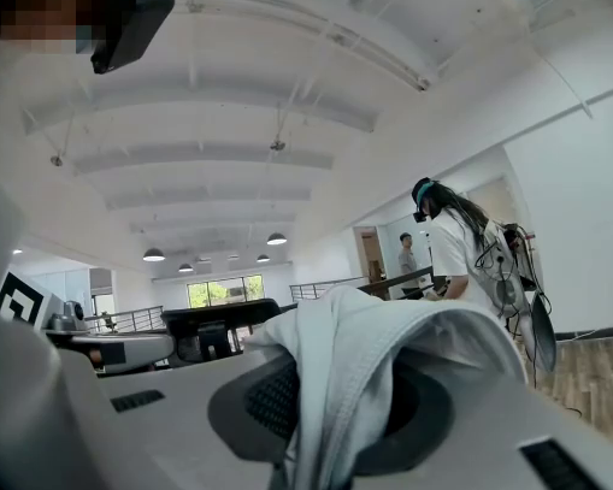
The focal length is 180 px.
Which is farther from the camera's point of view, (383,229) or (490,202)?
(383,229)

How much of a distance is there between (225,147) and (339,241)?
3.531m

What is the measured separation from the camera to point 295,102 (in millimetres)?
2311

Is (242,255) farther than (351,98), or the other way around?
(242,255)

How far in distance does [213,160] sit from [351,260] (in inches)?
153.62

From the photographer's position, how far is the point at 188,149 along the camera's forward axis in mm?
2939

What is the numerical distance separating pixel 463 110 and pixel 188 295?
8492 millimetres

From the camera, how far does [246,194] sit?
474.8 centimetres

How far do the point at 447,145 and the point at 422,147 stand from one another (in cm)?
39.8

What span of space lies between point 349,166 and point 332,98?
153.7 cm

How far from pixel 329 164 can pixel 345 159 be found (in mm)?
458

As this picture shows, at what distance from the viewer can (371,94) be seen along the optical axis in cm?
226.2

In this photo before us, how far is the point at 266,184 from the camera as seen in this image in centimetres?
454.4

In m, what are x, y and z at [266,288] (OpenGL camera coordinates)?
(-1.639, -1.753, -7.304)

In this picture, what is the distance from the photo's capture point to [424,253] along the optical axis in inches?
150.76

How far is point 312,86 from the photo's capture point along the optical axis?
2.116 meters

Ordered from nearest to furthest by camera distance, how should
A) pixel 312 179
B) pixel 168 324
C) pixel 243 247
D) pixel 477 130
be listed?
pixel 168 324 → pixel 477 130 → pixel 312 179 → pixel 243 247

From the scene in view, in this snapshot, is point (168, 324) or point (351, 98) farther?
point (351, 98)

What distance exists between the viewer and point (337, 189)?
4.179m

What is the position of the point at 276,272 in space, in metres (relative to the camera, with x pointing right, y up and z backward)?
(-1.266, -1.146, -7.552)

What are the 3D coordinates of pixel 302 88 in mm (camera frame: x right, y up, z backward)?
(-109, 2200, -2138)

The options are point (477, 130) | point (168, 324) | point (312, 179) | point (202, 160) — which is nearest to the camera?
point (168, 324)

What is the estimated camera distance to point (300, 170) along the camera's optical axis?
4.212 m
